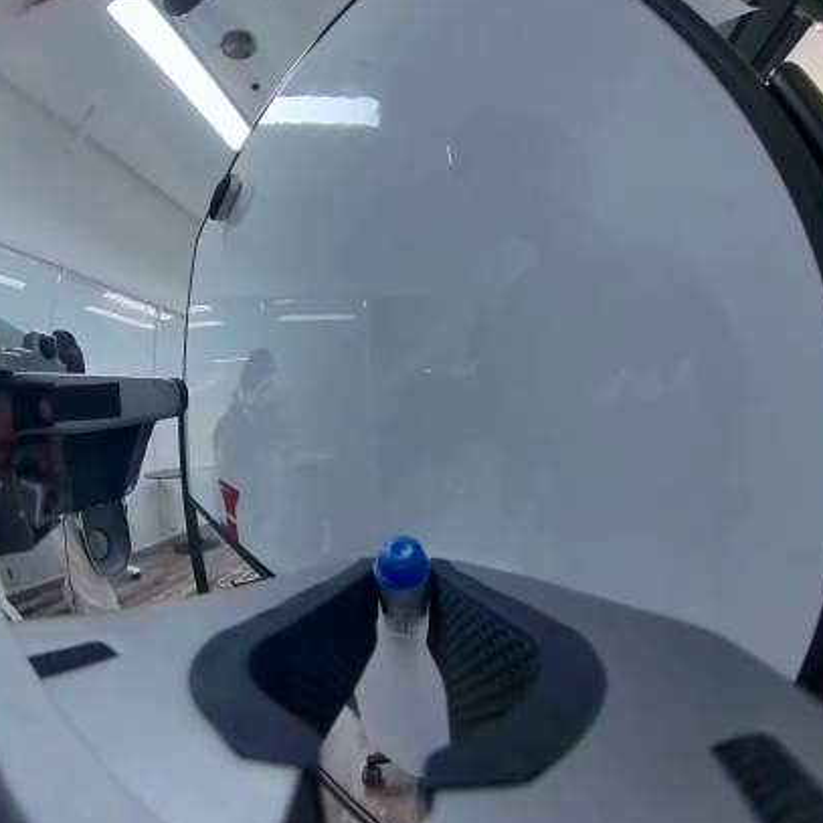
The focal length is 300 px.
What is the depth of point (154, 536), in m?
2.536
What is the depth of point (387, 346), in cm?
20.3
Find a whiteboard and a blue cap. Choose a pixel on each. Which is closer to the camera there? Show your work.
Whiteboard: at (512, 314), depth ≈ 14.0 cm
Blue cap: at (401, 565), depth ≈ 9.2 cm
Depths: 9.2 < 14.0
Closer to the camera: blue cap
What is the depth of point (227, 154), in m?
2.030
